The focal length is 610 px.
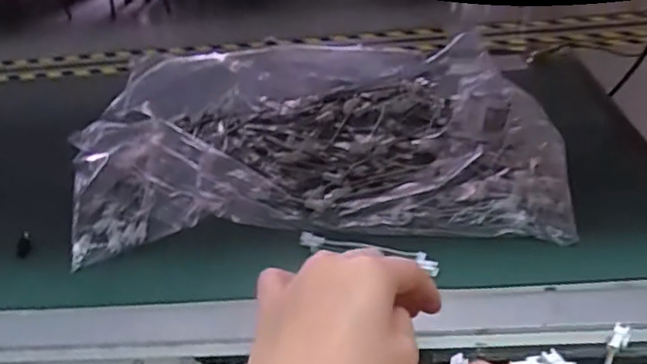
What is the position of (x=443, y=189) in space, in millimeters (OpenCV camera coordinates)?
(101, 6, 515)

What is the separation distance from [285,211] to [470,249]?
155 mm

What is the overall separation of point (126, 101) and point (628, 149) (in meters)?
0.491

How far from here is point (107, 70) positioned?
2.529ft

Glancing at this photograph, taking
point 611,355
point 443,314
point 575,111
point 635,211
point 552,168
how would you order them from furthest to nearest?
1. point 575,111
2. point 552,168
3. point 635,211
4. point 443,314
5. point 611,355

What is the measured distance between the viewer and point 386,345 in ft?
0.924

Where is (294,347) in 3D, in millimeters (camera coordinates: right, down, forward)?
(-13, 72, 268)

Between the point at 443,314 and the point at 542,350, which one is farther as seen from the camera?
the point at 443,314

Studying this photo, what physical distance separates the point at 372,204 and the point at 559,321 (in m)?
0.183

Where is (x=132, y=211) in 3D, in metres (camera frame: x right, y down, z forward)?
(-0.167, 0.025, 0.535)

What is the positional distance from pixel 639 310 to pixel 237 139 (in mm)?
403

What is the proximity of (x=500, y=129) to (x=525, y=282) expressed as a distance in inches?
6.42

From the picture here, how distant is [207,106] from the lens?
2.297 feet

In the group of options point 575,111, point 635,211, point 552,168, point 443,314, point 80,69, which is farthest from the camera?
point 80,69

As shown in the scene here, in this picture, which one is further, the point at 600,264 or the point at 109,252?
the point at 109,252

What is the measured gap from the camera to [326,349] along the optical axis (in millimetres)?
263

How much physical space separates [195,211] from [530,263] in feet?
0.908

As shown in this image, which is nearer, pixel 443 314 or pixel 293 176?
pixel 443 314

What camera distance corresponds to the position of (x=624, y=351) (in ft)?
1.200

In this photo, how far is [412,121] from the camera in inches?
25.31

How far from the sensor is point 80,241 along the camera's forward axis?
0.509m

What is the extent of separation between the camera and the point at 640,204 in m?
0.482

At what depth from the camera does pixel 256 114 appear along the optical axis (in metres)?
0.672
